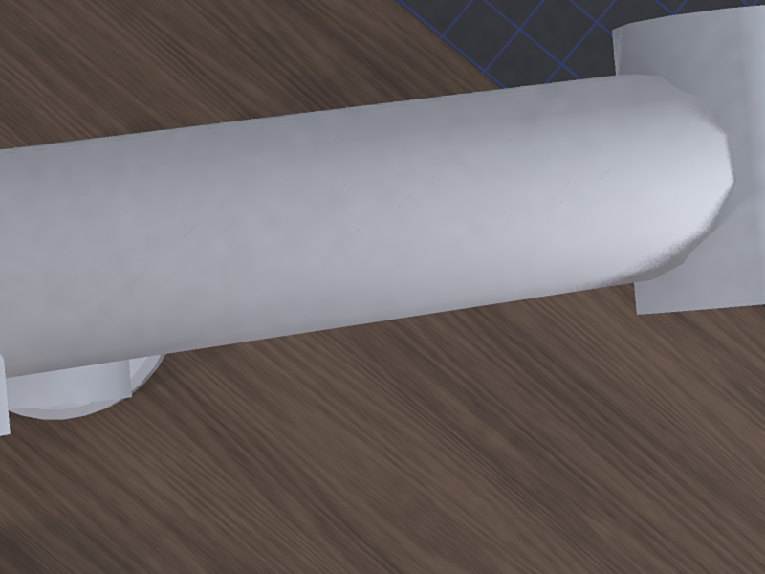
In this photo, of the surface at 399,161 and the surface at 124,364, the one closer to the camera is the surface at 399,161.
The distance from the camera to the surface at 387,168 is 0.80 meters.
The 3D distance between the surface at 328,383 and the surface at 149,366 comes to 0.08 meters.
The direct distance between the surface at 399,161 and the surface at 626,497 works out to 0.49 meters.
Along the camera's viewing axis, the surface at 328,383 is 1.27 meters out.
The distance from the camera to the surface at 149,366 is 1.23 meters.
